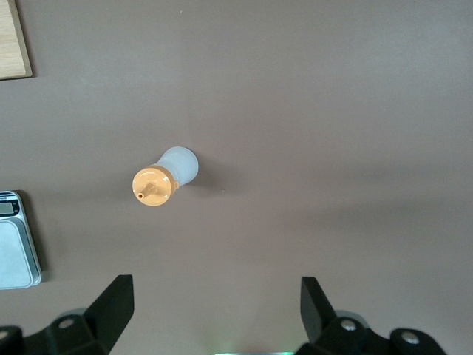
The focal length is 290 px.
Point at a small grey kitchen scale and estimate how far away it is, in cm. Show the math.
Pixel: (20, 271)
Edges: (20, 200), (20, 288)
Span in pixels = 288 − 200 = 88 px
Actual span ≈ 17.9 cm
Depth = focal length × actual span / span in pixels = 290 × 17.9 / 88 = 59.0 cm
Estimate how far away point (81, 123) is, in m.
0.520
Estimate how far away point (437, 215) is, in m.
0.534
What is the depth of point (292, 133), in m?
0.509
